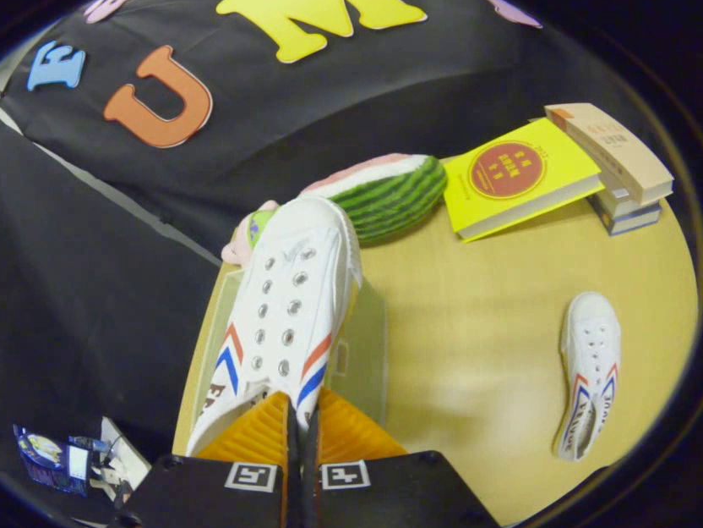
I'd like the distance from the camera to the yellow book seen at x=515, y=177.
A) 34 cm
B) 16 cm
A
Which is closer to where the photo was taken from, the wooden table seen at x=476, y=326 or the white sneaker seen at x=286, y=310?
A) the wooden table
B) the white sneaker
B
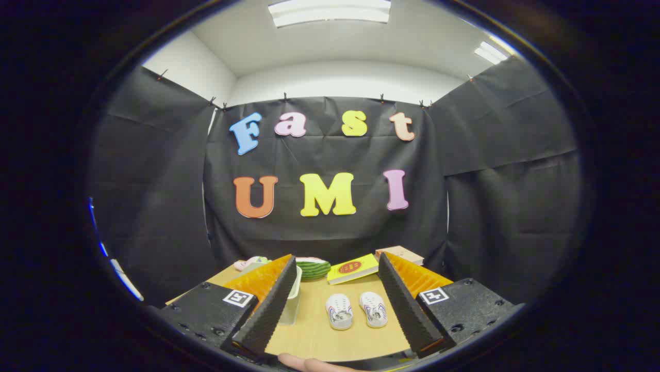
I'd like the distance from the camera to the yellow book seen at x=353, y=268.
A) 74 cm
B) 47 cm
A
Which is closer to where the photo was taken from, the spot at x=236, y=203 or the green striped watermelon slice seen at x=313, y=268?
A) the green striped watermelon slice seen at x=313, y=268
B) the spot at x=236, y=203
A
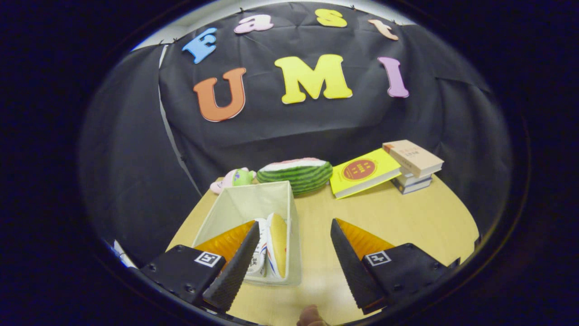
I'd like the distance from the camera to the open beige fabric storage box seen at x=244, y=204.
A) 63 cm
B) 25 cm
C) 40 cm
C
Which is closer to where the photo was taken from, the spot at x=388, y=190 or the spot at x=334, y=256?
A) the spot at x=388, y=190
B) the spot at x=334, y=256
B
